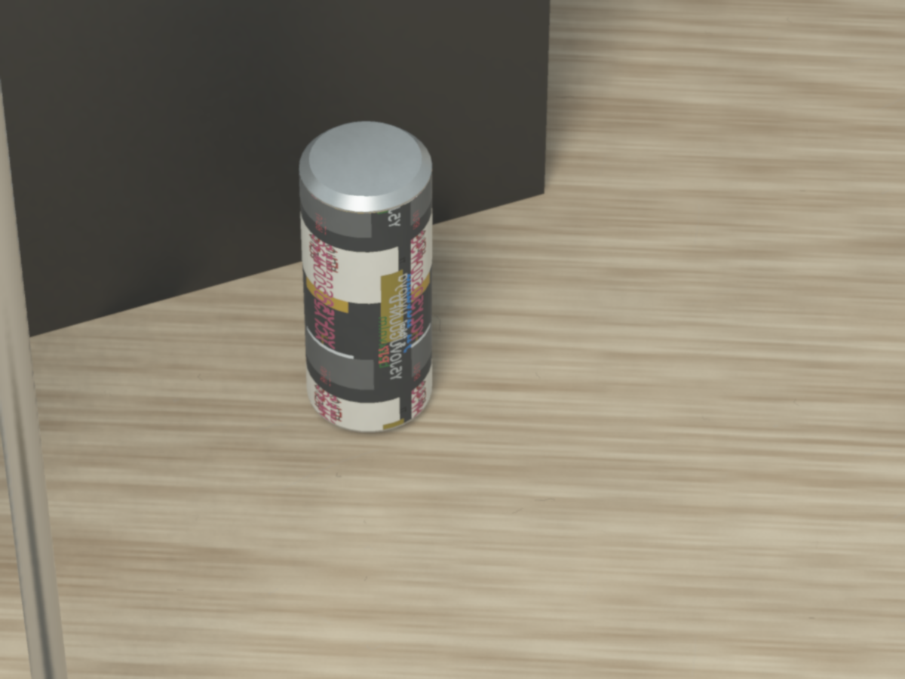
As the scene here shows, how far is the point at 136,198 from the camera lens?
1500 millimetres

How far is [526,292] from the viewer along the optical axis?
61.06 inches

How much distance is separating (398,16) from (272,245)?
126 mm

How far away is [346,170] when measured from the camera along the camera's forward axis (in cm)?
140.7

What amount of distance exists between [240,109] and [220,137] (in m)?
0.016

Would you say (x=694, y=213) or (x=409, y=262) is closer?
(x=409, y=262)

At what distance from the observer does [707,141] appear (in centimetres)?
162.2

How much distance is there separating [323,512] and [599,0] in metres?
0.354

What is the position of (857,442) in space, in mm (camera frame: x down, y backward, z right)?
(43, -1487, 170)

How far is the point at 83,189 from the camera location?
148.4 centimetres

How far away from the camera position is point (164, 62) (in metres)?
1.455

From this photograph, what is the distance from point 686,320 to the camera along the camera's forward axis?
1.539m

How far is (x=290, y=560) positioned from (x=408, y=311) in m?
0.112

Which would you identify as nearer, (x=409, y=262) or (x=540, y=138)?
(x=409, y=262)

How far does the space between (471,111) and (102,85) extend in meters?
0.178

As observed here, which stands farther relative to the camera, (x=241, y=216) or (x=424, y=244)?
(x=241, y=216)

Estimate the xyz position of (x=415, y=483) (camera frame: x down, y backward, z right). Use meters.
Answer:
(0.060, -1.470, -0.015)

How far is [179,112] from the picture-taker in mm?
1477

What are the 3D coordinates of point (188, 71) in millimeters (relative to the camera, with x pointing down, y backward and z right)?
(-111, -1464, -109)

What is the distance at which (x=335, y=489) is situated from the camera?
4.814 ft

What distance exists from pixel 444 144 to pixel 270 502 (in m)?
0.190
